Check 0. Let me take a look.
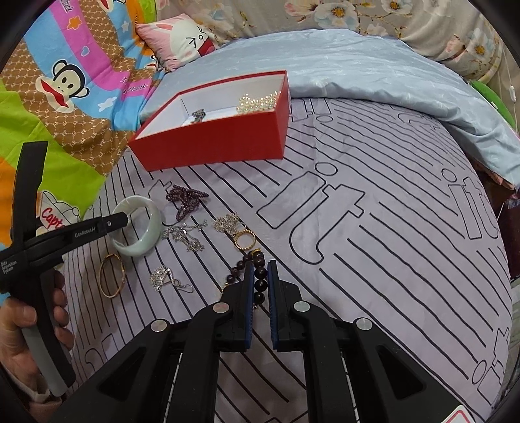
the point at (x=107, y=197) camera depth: 28.0 centimetres
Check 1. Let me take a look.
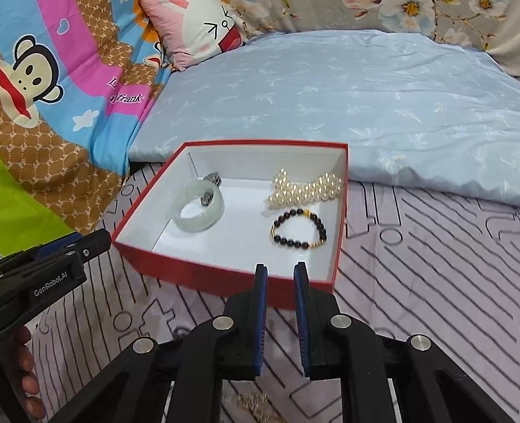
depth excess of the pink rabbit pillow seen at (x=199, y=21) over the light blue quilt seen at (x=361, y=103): 29.2 centimetres
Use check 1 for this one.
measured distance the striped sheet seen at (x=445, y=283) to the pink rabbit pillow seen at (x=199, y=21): 96.8 centimetres
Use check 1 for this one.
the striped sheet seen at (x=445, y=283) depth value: 20.4 centimetres
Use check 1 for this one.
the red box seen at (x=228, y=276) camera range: 20.4 centimetres
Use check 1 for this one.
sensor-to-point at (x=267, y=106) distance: 44.5 centimetres
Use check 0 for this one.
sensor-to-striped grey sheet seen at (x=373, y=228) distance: 16.4 centimetres
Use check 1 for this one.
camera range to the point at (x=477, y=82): 47.0 centimetres
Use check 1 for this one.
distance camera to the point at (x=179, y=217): 31.1 centimetres
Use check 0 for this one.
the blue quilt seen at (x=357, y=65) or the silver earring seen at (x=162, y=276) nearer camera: The silver earring
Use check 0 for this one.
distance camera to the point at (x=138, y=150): 25.1 centimetres
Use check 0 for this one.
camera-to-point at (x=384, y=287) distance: 13.5 centimetres
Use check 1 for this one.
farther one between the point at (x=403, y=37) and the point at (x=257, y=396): The point at (x=403, y=37)
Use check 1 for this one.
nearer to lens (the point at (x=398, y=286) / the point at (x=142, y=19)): The point at (x=398, y=286)
